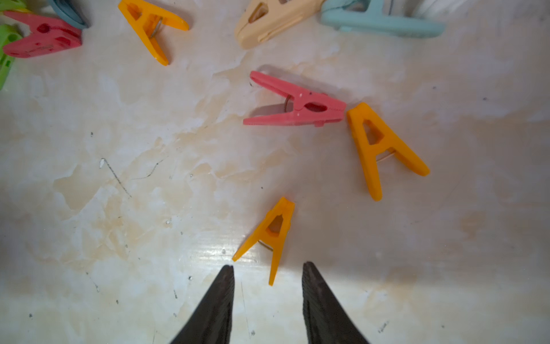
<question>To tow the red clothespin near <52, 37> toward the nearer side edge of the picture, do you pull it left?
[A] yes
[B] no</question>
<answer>A</answer>
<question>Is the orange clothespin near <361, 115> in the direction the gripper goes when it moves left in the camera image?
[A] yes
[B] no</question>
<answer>B</answer>
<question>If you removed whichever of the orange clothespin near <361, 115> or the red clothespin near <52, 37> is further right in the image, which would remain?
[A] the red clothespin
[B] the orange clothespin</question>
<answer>A</answer>
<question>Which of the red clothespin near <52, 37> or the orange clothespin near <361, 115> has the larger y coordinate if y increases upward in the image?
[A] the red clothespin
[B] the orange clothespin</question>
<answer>A</answer>
